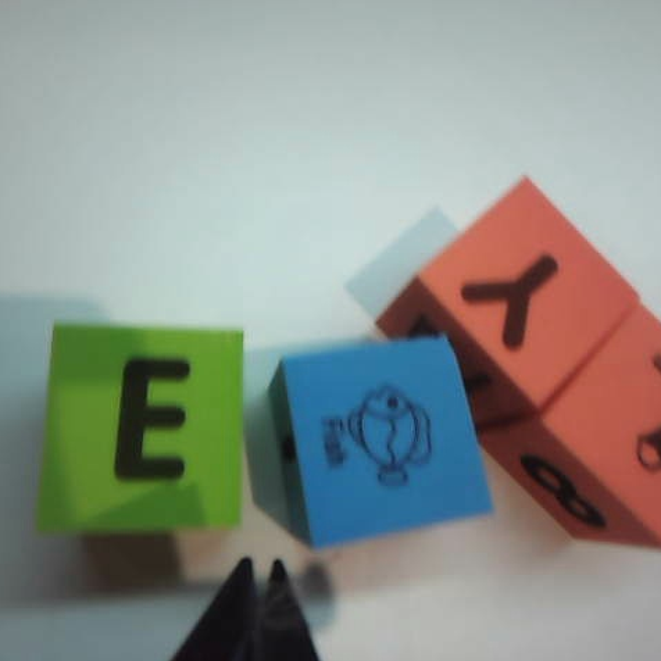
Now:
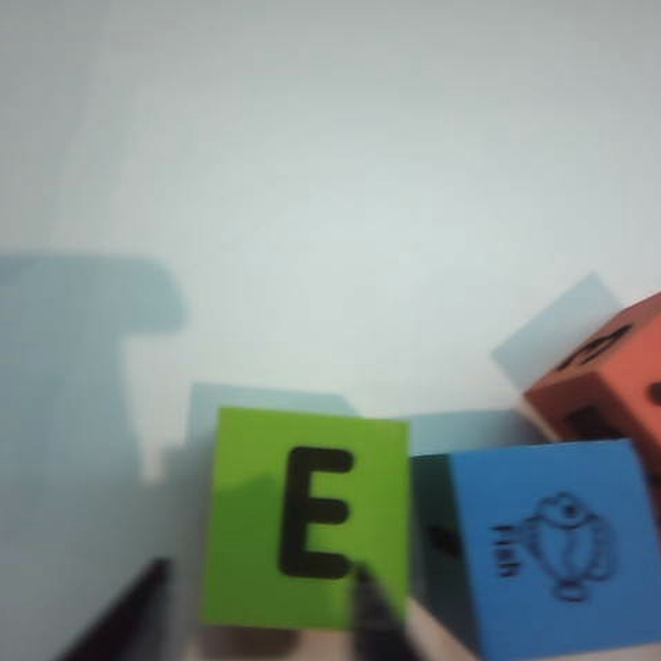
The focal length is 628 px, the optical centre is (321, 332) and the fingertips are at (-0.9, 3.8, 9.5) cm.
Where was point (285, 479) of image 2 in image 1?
[121, 390]
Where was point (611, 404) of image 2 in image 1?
[434, 308]
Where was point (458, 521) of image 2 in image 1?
[291, 420]
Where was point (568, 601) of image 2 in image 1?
[391, 486]
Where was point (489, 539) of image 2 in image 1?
[318, 433]
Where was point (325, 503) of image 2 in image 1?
[162, 411]
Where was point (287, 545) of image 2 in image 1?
[123, 452]
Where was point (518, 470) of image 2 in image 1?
[345, 368]
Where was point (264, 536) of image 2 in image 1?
[101, 446]
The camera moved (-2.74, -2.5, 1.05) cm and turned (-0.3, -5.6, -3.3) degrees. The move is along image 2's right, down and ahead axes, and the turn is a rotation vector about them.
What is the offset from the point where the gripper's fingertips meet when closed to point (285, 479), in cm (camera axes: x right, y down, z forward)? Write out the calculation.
Match in image 1: (121, 390)
Lens distortion: small
Without the rotation = (121, 390) rotated by (0.3, 5.6, 3.3) degrees = (184, 376)
Shift in y = 376 - 479 = -103 px
Pixels from centre = 376 - 332 = 44 px
Depth = (focal length * move down - pixels from centre * move ahead) / shift = (628 * (-2.5) - 44 * 1.05) / (-103) = (-1570 - 46.2) / (-103) = -1616.2 / (-103) = 15.7 cm
Right of the camera = (x - centre x) * depth / focal length = (285 - 321) * 15.7 / 628 = -0.9 cm
Down from the camera = (y - centre y) * depth / focal length = (479 - 332) * 15.7 / 628 = 3.7 cm
Offset = (right, down, depth) - fingertips = (-0.9, 3.7, 15.7) - (-0.9, 3.8, 9.5) = (0.0, -0.1, 6.2) cm
Between the fingers? no
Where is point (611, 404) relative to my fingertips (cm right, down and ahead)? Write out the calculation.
Match in image 1: (434, 308)
Lens distortion: small
Without the rotation = (434, 308) rotated by (0.3, 5.6, 3.3) degrees = (500, 313)
Shift in x = 500 - 611 = -111 px
Pixels from centre = 500 - 321 = 179 px
Depth = (focal length * move right - pixels from centre * move ahead) / shift = (628 * (-2.74) - 179 * 1.05) / (-111) = (-1720.72 - 187.95) / (-111) = -1908.67 / (-111) = 17.2 cm
Right of the camera = (x - centre x) * depth / focal length = (611 - 321) * 17.2 / 628 = 7.9 cm
Down from the camera = (y - centre y) * depth / focal length = (404 - 332) * 17.2 / 628 = 2.0 cm
Offset = (right, down, depth) - fingertips = (7.9, 2.0, 17.2) - (-0.9, 3.8, 9.5) = (8.8, -1.8, 7.7) cm
Between the fingers? no
